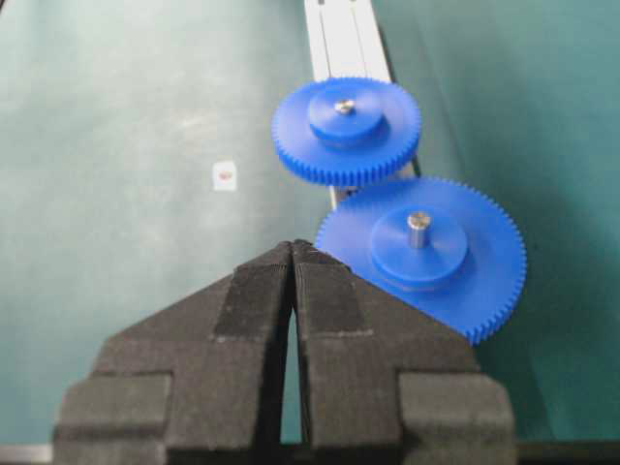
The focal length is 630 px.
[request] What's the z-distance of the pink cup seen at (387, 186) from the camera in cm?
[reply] I don't see any pink cup in this image.
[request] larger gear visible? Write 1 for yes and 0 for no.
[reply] 1
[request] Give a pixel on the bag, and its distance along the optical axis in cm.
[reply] No bag in view, so I can't say.
